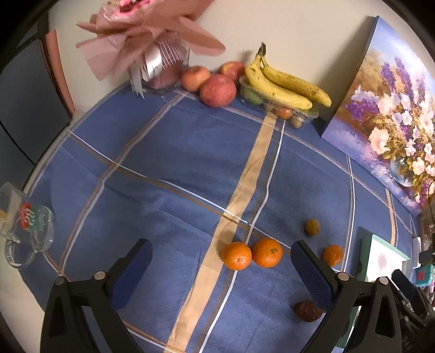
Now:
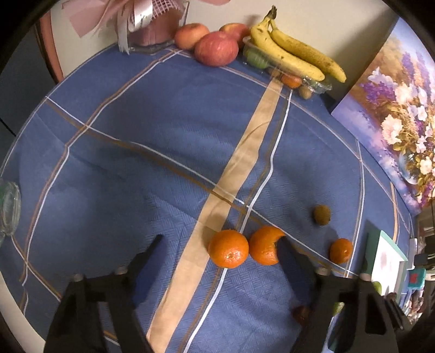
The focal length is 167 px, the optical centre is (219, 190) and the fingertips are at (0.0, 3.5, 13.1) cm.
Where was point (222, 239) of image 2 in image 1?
[231, 248]
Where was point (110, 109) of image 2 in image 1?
[136, 150]
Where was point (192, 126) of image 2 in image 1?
[204, 164]
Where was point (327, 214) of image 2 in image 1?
[316, 226]
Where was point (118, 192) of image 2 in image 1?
[149, 217]
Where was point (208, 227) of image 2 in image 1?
[221, 241]
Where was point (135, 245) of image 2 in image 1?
[167, 257]
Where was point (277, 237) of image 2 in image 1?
[272, 245]
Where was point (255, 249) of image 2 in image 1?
[256, 255]
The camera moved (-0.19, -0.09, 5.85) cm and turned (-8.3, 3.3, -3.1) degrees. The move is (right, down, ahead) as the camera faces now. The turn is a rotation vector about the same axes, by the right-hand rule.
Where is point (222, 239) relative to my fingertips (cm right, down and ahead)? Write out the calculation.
In image 1: (231, 248)
Lens distortion: too large to triangulate
Estimated depth: about 13.7 cm
Right of the camera = (x - centre x) * depth / focal length = (222 - 219) * 13.7 / 167 = 0.2 cm
Down from the camera = (y - centre y) * depth / focal length = (239 - 190) * 13.7 / 167 = 4.0 cm
Offset = (right, down, depth) - fingertips = (0.2, 4.0, 13.7) - (0.0, 3.5, 13.1) = (0.2, 0.5, 0.6) cm
Would closing now pinch that exact spot? yes
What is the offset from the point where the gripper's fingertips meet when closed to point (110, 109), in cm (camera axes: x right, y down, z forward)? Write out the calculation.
In image 1: (136, 150)
Lens distortion: too large to triangulate
Estimated depth: about 17.3 cm
Right of the camera: about -15.0 cm
Down from the camera: about -11.2 cm
Offset = (right, down, depth) - fingertips = (-15.0, -11.2, 17.3) - (0.0, 3.5, 13.1) = (-15.0, -14.7, 4.2) cm
Would closing now pinch that exact spot? no
